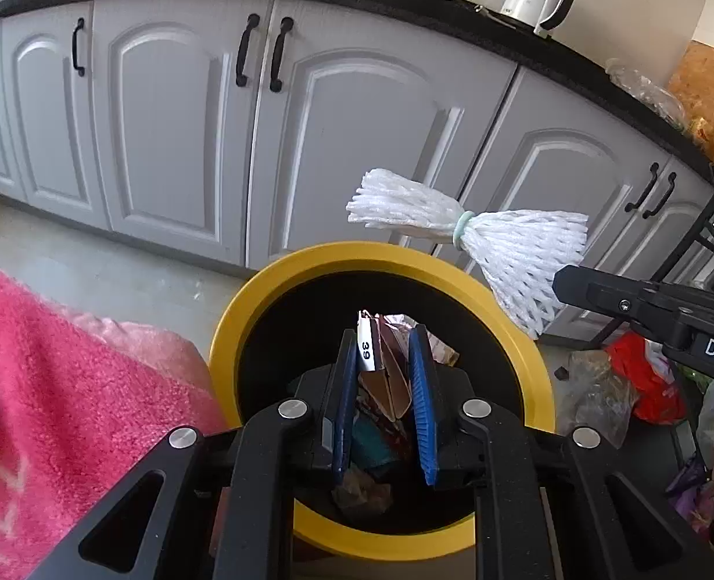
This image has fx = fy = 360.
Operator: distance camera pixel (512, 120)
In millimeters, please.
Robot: 496
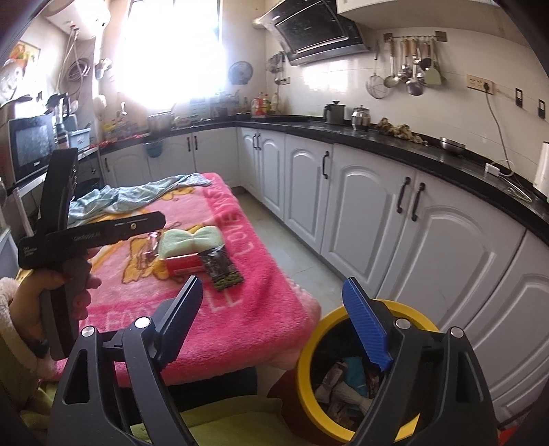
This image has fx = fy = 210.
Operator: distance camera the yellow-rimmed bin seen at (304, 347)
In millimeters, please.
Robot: 280
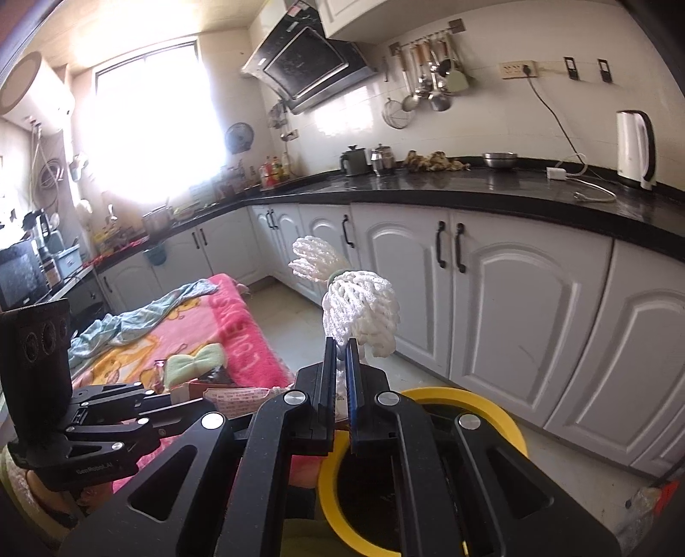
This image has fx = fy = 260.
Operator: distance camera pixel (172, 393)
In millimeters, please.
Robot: 144
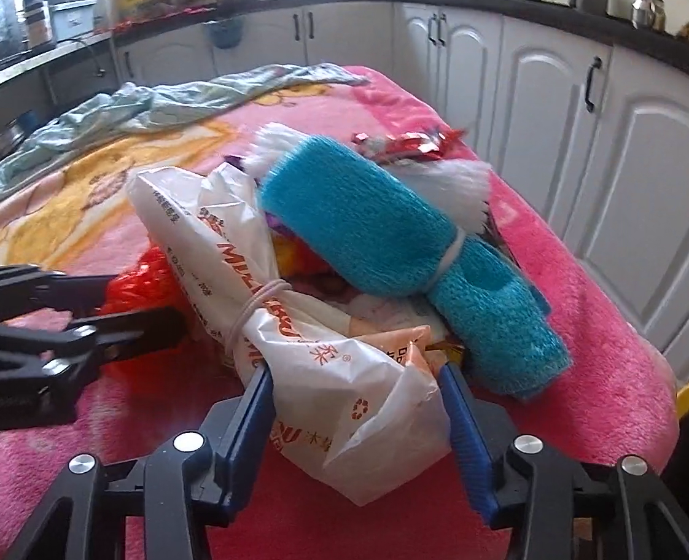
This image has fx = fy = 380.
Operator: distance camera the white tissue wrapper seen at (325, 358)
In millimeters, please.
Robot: 108
